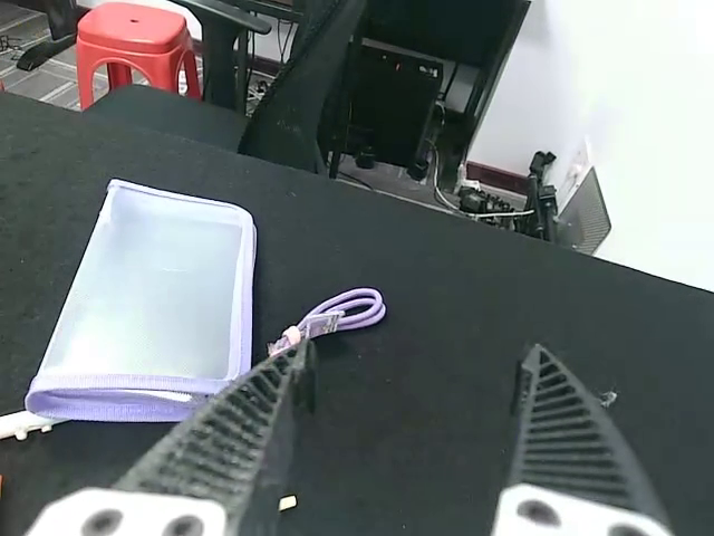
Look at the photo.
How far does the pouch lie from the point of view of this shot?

37.8 cm.

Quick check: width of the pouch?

Approximately 13.7 cm.

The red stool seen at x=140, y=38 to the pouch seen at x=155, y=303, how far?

Estimated: 156.8 cm.

